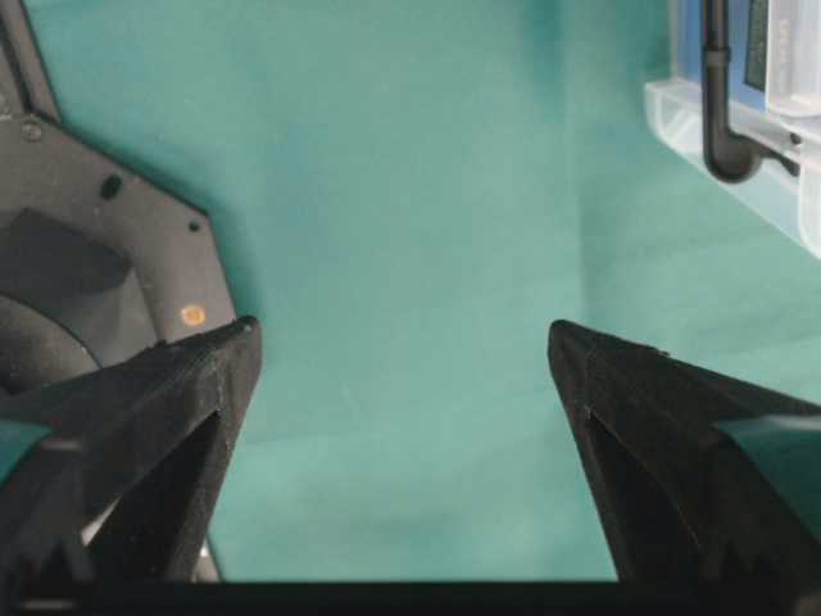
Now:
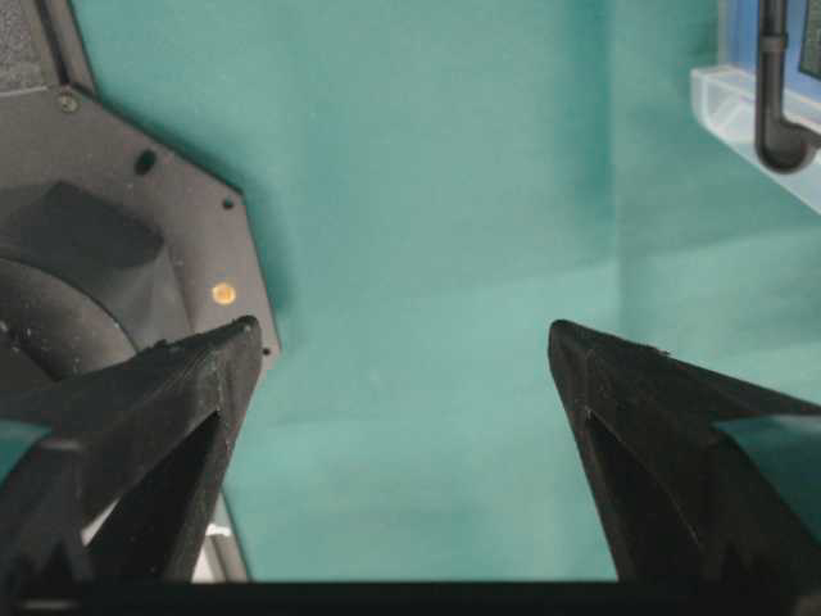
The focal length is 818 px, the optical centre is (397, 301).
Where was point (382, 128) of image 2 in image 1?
[345, 148]
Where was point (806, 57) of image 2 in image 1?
[750, 69]
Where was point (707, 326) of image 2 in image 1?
[671, 332]
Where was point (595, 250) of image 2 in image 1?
[559, 261]
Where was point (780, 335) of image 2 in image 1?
[742, 338]
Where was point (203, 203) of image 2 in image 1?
[169, 225]
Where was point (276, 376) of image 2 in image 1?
hidden
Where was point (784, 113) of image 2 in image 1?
[730, 124]
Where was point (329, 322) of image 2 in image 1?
[299, 340]
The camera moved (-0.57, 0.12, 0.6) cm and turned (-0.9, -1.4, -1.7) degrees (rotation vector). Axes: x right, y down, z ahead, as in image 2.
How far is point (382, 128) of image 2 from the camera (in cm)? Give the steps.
Match in image 1: (345, 148)
Lens distortion: small
Without the rotation = (345, 148) rotated by (0.9, 1.4, 1.7) degrees = (370, 134)
Disparity in x = 370 - 382 = -12 px
Pixels from centre = 370 - 397 = -27 px
Depth = (focal length · move right - pixels from centre · move ahead) / disparity = (818 · (-0.57) - (-27) · 0.6) / (-12) = (-466.26 - (-16.2)) / (-12) = -450.06 / (-12) = 37.5 cm
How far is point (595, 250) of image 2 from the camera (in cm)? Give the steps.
Match in image 1: (559, 261)
Lens distortion: small
Without the rotation = (559, 261) rotated by (0.9, 1.4, 1.7) degrees = (581, 253)
Disparity in x = 581 - 595 = -14 px
Pixels from centre = 581 - 397 = 184 px
Depth = (focal length · move right - pixels from centre · move ahead) / disparity = (818 · (-0.57) - 184 · 0.6) / (-14) = (-466.26 - 110.4) / (-14) = -576.66 / (-14) = 41.2 cm
